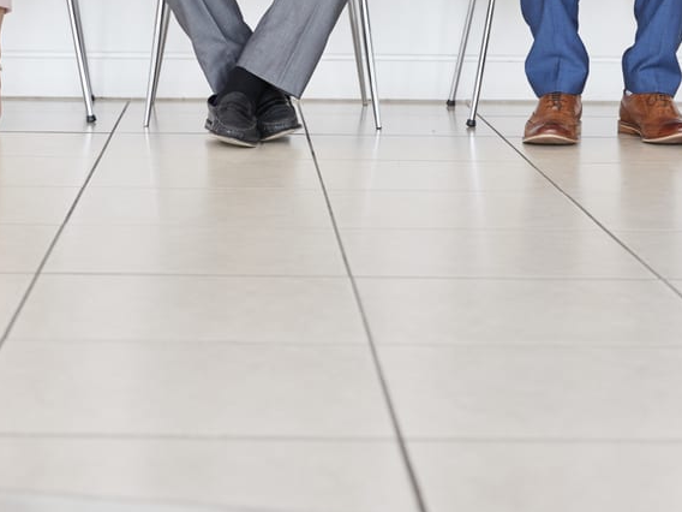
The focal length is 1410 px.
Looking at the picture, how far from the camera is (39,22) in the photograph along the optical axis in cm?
328

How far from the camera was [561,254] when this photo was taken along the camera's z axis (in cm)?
168

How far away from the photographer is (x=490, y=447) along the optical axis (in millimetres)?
1025

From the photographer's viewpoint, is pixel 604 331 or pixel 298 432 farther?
pixel 604 331

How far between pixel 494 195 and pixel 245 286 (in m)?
0.68

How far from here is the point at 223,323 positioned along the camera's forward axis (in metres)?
1.34

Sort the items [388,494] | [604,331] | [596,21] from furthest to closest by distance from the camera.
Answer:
1. [596,21]
2. [604,331]
3. [388,494]

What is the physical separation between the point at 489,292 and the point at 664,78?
4.21 ft

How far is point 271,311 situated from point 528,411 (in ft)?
1.18

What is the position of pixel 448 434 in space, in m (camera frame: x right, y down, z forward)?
(0.08, 0.13, 1.05)

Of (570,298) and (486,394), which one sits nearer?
(486,394)

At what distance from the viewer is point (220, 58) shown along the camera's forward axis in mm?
2532

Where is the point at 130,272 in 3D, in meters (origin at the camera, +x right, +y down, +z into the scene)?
(-0.23, 0.02, 1.54)

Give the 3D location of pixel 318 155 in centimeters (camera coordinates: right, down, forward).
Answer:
(-4, -17, 242)

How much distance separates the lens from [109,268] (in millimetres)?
1558

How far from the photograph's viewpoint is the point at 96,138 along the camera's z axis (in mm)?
2604

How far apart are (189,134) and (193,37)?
22 cm

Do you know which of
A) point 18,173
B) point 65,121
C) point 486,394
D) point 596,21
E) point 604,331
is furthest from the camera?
point 596,21

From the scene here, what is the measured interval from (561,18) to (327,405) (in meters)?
1.68

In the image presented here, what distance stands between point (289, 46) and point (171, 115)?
597 millimetres

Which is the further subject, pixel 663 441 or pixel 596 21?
pixel 596 21

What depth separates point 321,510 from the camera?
900mm

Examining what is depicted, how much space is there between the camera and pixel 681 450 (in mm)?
1030
